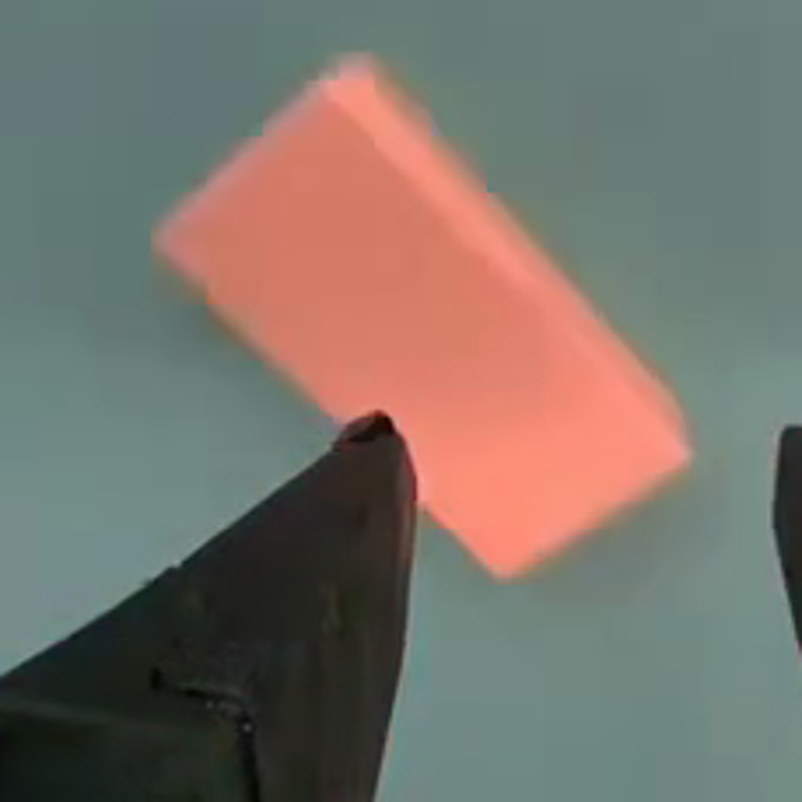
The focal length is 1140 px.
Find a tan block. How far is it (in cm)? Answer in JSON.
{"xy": [422, 316], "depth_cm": 13.8}
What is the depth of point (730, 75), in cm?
13.3
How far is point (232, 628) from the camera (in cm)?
6.6
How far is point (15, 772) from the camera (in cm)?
3.6
